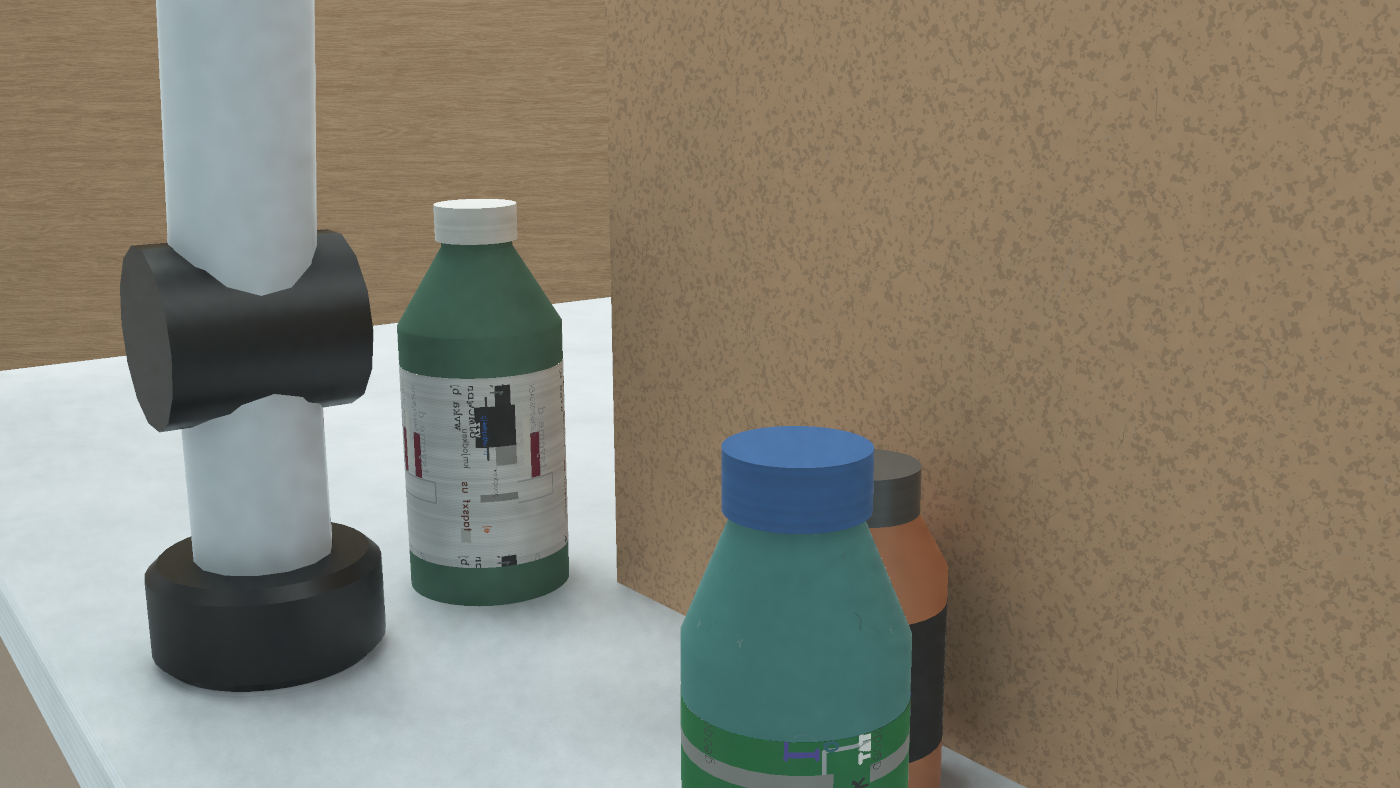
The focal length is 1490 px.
The range from the camera to pixel 175,427 is 47 centimeters.
Measured from the camera, the bottle at 795,626 is 28 centimeters away.
The depth at pixel 280,782 is 42 centimeters.
A string stretched from pixel 971,745 to the bottle at 795,626 would measure 17 centimeters.
